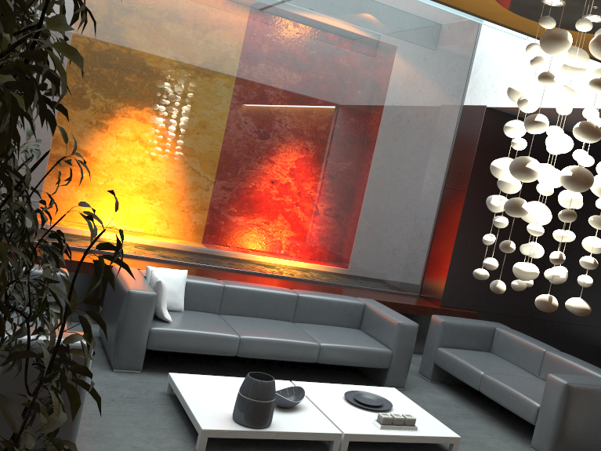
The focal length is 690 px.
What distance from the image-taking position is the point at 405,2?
788 centimetres

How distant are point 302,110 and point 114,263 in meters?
2.61

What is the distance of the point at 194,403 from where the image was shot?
478 centimetres

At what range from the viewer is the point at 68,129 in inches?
266

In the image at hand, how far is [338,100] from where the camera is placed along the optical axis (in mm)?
7765

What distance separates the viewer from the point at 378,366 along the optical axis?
21.1 feet

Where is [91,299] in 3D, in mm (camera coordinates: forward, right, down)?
(1372, -406, 143)

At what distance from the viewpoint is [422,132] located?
824 centimetres

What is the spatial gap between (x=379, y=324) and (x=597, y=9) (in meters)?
4.04

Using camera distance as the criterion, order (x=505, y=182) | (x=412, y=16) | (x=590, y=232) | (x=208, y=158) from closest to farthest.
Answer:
(x=505, y=182) → (x=208, y=158) → (x=412, y=16) → (x=590, y=232)

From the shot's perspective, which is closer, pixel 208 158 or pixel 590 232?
pixel 208 158

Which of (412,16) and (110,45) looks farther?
(412,16)

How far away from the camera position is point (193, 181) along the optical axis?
729 centimetres

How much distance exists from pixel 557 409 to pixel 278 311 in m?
2.64

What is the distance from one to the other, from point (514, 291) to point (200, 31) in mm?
4841

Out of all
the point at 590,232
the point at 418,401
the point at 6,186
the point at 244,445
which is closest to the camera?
the point at 6,186

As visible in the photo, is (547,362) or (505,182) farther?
(547,362)

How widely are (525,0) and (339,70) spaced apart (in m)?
4.38

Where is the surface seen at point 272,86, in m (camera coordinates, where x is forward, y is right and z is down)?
(7.45, -0.30, -1.49)

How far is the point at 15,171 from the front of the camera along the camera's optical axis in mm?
1283

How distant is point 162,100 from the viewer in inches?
277

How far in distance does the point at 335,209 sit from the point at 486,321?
2.08m

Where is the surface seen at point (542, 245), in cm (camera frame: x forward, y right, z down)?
(862, 304, 25)
